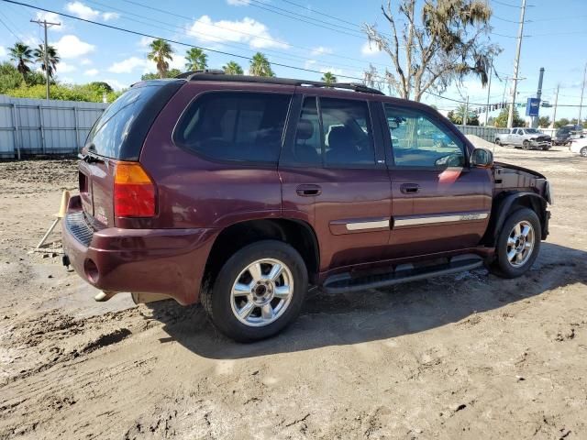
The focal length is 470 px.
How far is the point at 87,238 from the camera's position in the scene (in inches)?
129

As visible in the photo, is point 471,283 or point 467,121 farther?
point 467,121

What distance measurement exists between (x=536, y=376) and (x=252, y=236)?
2188 mm

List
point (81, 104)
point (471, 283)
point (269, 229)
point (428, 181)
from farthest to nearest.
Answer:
1. point (81, 104)
2. point (471, 283)
3. point (428, 181)
4. point (269, 229)

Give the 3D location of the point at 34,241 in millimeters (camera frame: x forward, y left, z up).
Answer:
(6277, 3492, -290)

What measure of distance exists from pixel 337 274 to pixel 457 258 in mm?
1468

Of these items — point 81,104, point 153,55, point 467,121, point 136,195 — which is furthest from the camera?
point 467,121

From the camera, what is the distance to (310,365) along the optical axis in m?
3.24

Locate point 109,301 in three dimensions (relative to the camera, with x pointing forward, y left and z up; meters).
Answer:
(4.36, 1.72, -0.76)

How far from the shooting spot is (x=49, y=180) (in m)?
13.0

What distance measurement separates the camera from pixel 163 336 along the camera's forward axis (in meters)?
3.64

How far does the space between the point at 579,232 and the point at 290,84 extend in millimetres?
6491

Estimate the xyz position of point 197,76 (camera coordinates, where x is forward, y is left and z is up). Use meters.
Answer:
(3.38, 0.69, 1.04)

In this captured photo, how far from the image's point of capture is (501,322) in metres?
4.05

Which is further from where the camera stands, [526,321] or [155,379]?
[526,321]

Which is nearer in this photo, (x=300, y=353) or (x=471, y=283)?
(x=300, y=353)

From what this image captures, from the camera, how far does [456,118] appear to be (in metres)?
72.8

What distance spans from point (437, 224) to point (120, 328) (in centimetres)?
289

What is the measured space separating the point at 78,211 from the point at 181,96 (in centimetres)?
156

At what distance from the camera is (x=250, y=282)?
3.41 m

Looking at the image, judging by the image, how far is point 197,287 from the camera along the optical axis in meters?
3.20

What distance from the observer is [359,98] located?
3988mm

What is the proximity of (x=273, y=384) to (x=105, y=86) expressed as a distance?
6691 centimetres
